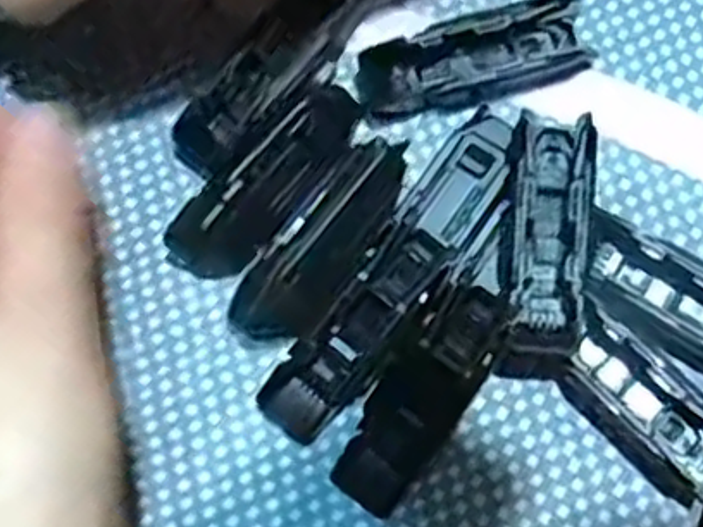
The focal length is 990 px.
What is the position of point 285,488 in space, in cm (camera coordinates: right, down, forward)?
(-1.7, 6.0, 27.1)

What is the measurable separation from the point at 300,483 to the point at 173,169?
3.87 inches

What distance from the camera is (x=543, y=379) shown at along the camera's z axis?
0.887ft

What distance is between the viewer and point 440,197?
276mm

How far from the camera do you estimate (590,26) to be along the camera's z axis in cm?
29.4

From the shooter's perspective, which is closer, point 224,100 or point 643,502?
point 643,502

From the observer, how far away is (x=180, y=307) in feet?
0.944

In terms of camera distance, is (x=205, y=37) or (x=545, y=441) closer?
(x=545, y=441)

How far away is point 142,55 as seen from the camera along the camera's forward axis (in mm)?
308

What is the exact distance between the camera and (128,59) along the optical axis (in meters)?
0.309

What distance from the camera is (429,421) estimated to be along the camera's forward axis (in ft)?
0.875

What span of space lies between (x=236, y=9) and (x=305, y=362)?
4.40 inches

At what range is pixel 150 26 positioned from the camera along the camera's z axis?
0.309m

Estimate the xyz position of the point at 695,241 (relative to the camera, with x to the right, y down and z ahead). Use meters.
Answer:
(0.098, -0.006, 0.275)

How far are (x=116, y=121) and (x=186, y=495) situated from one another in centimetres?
11.2

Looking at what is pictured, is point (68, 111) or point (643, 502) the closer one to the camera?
point (643, 502)

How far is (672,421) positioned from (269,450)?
109mm

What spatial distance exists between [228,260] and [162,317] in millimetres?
24

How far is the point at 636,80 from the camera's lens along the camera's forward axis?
29.0 centimetres

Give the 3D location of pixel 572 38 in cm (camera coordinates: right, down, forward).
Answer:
(6.6, -6.7, 29.1)

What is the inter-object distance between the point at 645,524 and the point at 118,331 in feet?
0.504
